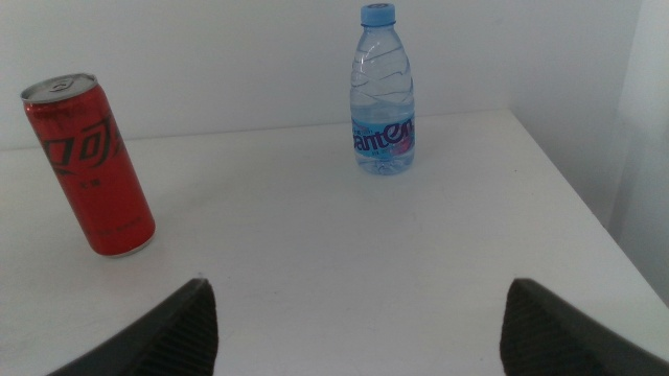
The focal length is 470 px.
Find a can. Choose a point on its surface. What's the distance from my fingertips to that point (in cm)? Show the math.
Where the fingertips would meet: at (360, 313), depth ≈ 11.9 cm
Can: at (93, 166), depth ≈ 36.7 cm
Ahead = object depth − fingertip depth = 36.7 − 11.9 = 24.8 cm
Right of the fingertips ≈ -19.2 cm
Down from the fingertips ≈ -4.8 cm
Distance = √(ahead² + right² + down²) = √(24.8² + (-19.2)² + (-4.8)²) = 31.7 cm
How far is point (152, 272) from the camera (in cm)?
39.6
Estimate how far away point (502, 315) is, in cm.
31.7
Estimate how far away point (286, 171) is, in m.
0.527
